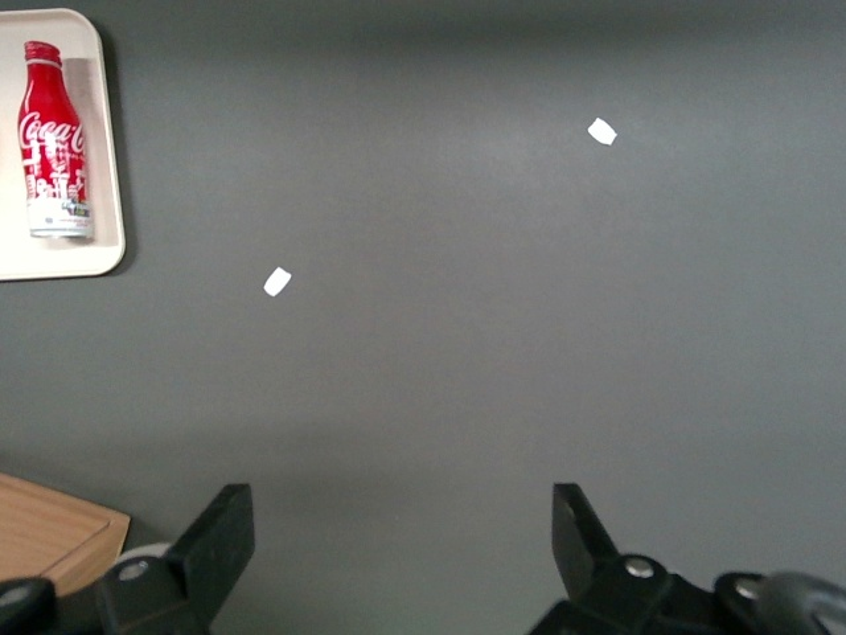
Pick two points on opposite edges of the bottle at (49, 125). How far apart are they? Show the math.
Actual size ≈ 18.9 cm
Edges: (40, 42), (62, 236)
Size in the image = sqrt((62 - 40)^2 + (236 - 42)^2) = 195 px
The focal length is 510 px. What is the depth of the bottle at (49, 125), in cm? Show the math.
Distance from the camera = focal length * actual size / size in the image = 510 * 18.9 / 195 = 49.4 cm
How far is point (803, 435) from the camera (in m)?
0.567
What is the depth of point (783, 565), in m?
0.579
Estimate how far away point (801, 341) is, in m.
0.558
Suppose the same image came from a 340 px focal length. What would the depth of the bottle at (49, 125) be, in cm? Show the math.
Distance from the camera = focal length * actual size / size in the image = 340 * 18.9 / 195 = 33.0 cm
